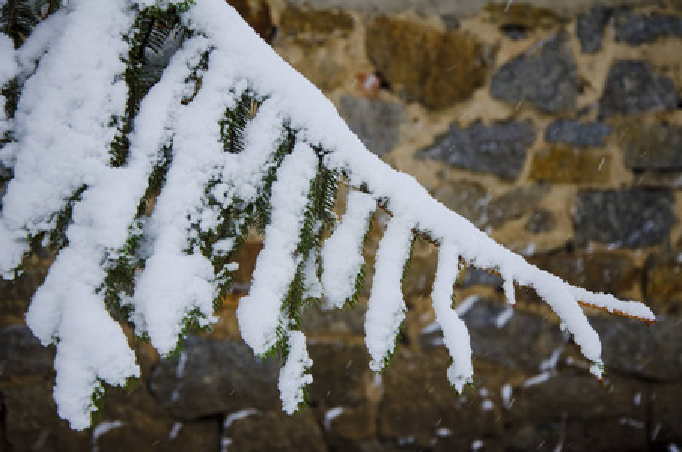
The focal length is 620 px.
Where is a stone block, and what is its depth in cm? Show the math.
Location: (214, 380)
Opposite edges: (149, 381), (276, 377)
Apparent span = sqrt((276 - 149)^2 + (381 - 377)^2) = 127 px
Physical span: about 31.7 cm
Distance from the camera = focal length * physical span / apparent span = 620 * 31.7 / 127 = 154.8 cm
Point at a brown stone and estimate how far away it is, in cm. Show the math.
Location: (426, 61)
Opposite edges: (366, 38), (484, 82)
Apparent span = sqrt((484 - 366)^2 + (82 - 38)^2) = 126 px
Physical span: about 29.4 cm
Distance from the camera = focal length * physical span / apparent span = 620 * 29.4 / 126 = 144.7 cm
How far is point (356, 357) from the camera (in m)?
1.586
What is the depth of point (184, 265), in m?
0.708
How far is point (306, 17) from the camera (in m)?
1.399
